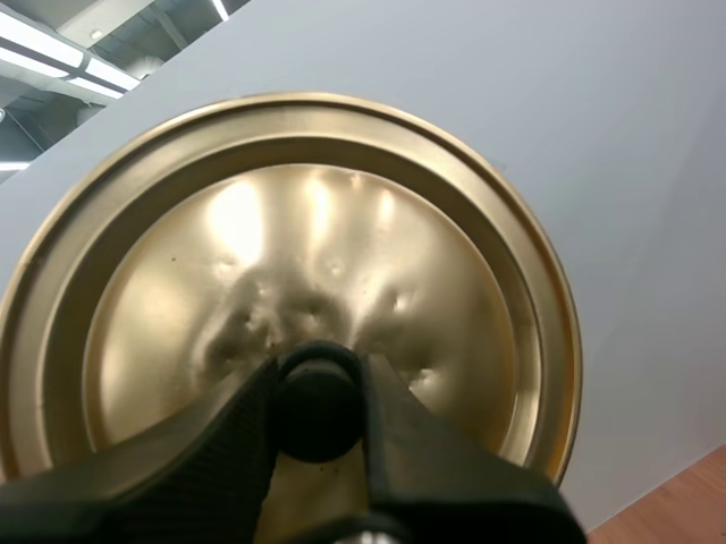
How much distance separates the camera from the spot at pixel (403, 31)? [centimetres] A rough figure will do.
roughly 42 centimeters
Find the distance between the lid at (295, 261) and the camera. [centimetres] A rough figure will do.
roughly 16 centimeters
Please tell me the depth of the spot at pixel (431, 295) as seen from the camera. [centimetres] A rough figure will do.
roughly 17 centimeters
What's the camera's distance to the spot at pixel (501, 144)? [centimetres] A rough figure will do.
roughly 45 centimeters
